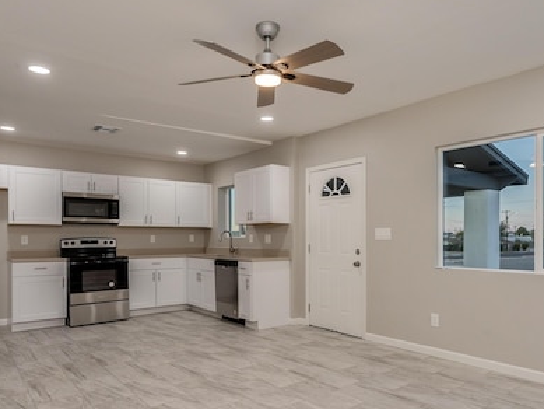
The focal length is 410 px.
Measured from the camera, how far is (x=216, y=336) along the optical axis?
497cm

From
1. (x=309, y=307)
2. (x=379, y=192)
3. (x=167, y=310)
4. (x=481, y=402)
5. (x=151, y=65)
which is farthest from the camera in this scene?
(x=167, y=310)

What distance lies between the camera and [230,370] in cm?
365

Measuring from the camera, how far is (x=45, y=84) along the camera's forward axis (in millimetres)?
3960

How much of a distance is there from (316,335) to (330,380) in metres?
1.57

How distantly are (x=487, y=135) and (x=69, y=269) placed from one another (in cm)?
532

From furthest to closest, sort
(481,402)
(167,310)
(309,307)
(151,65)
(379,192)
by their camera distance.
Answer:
(167,310)
(309,307)
(379,192)
(151,65)
(481,402)

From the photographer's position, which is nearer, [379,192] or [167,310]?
[379,192]

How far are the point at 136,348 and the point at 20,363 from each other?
1067mm

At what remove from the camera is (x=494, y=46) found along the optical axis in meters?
3.03

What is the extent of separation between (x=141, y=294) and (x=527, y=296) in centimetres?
524

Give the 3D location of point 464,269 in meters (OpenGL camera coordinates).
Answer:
(1.86, -0.63, -3.75)

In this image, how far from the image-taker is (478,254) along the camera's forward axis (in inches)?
148

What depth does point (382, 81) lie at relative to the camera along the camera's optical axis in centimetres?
373

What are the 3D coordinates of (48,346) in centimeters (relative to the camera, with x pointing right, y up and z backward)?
(-251, -161, -461)

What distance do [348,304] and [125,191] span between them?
13.0 ft

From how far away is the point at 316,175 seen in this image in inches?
215

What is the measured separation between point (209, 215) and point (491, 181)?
492 centimetres

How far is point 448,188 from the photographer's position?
4.07 m

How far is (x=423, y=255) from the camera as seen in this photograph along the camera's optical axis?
4.08 metres

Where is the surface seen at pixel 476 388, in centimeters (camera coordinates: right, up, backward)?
(163, -147, -303)

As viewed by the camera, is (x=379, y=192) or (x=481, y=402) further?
(x=379, y=192)

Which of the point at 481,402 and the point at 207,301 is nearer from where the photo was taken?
the point at 481,402
